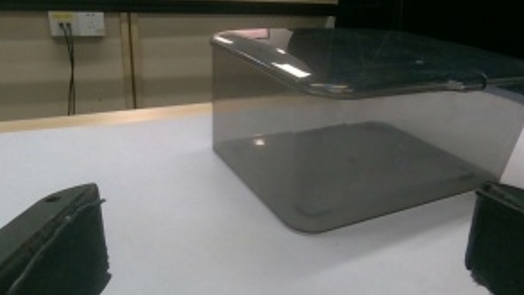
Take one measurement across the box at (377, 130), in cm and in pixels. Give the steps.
True span ≈ 25.2 cm
Opposite edges: (213, 130), (519, 130)
Span in pixels = 519 − 213 = 306 px
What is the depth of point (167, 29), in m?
1.463
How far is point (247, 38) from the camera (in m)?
0.311
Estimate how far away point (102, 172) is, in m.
0.317
